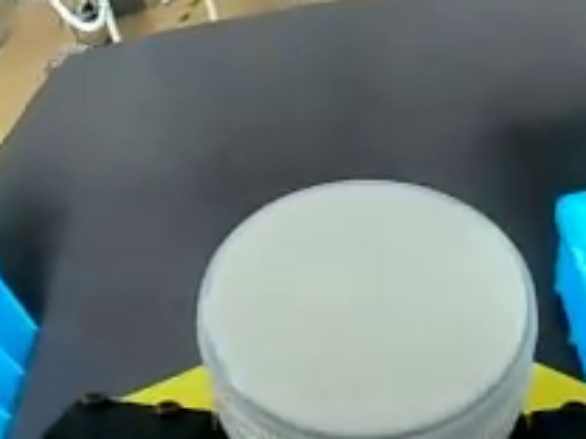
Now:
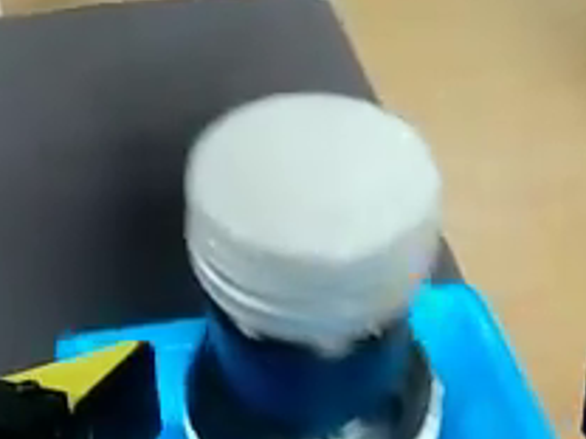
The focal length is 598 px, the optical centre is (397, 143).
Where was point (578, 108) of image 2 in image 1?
out of view
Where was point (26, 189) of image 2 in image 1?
[405, 136]
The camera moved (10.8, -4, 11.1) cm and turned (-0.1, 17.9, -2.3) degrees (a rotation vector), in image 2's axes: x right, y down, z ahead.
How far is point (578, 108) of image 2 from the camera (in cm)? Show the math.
In image 1: out of view, so can't triangulate
Depth by eye: about 186.9 cm
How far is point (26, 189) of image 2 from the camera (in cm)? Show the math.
In image 1: (405, 136)
Lens distortion: too large to triangulate
Depth by eye: about 34.3 cm
